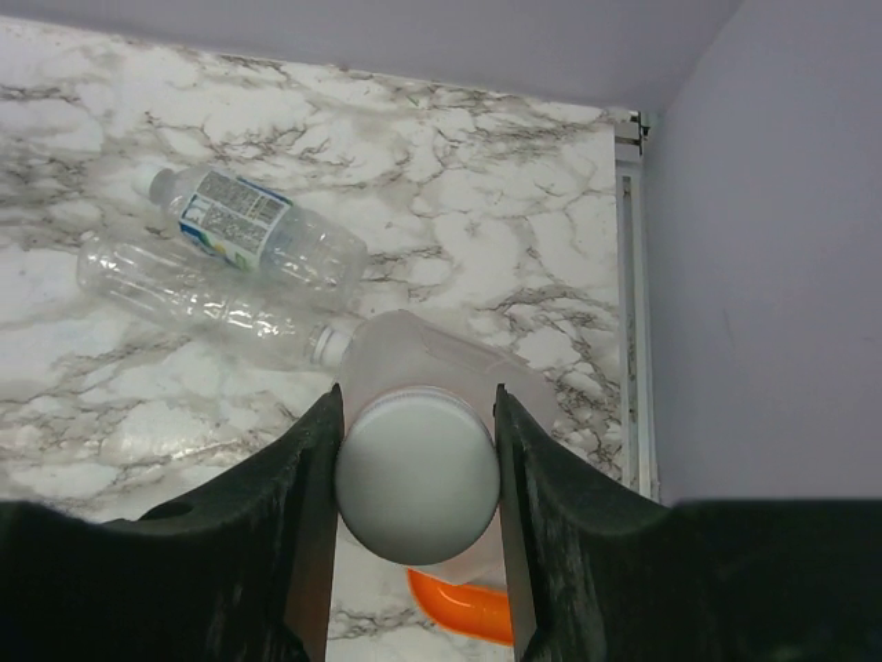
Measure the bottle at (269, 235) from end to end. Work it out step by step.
Actual size ≈ 20.1 cm
Opposite edges: (138, 169), (358, 281)
Size in the image = √((358 − 138)² + (281 − 169)²) = 247 px
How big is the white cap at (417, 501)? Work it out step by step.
Actual size ≈ 4.0 cm
Opposite edges: (417, 388), (417, 564)
Size in the image = 564 − 388 = 176 px
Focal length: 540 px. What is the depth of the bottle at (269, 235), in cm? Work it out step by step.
Depth = focal length × actual size / size in the image = 540 × 20.1 / 247 = 43.9 cm
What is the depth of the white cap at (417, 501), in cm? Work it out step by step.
Depth = focal length × actual size / size in the image = 540 × 4.0 / 176 = 12.3 cm
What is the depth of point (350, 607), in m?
0.410
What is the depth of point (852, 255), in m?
0.317
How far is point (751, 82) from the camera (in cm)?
42.9
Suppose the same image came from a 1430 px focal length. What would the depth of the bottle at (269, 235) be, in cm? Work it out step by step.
Depth = focal length × actual size / size in the image = 1430 × 20.1 / 247 = 116.4 cm
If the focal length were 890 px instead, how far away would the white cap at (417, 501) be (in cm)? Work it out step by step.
Depth = focal length × actual size / size in the image = 890 × 4.0 / 176 = 20.2 cm
